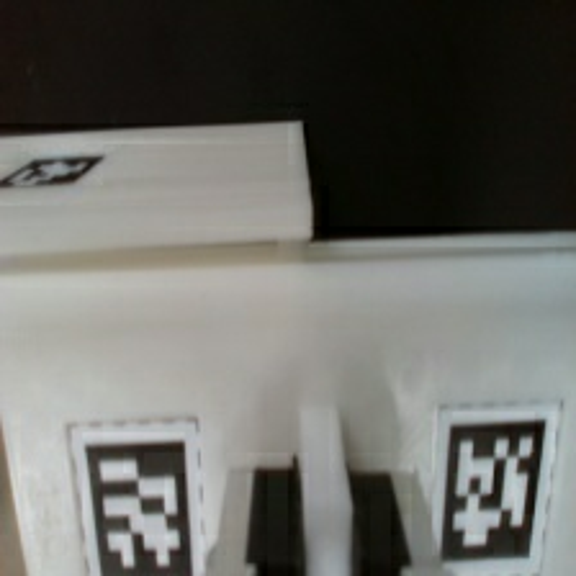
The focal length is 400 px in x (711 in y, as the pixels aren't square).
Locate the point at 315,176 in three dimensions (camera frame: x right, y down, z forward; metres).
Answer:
(0.007, -0.019, 0.129)

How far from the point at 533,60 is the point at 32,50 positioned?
5.90 inches

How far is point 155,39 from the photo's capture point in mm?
121

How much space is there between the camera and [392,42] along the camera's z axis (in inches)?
4.77

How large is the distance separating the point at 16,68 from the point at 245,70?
6.9 centimetres

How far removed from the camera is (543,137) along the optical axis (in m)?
0.126

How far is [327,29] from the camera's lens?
12.0 cm

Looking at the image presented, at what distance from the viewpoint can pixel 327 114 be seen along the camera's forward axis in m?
0.125

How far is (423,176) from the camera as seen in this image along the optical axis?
12.9 centimetres

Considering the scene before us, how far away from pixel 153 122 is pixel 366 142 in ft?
0.217

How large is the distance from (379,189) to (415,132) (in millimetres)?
14

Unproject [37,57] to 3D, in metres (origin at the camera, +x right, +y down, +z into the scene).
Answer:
(-0.076, -0.038, 0.121)

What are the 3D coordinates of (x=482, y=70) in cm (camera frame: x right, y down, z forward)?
(5.7, -3.6, 12.3)

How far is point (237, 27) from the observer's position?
120 millimetres

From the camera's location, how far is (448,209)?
0.430ft

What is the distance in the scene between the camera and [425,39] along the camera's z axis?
12.1 centimetres
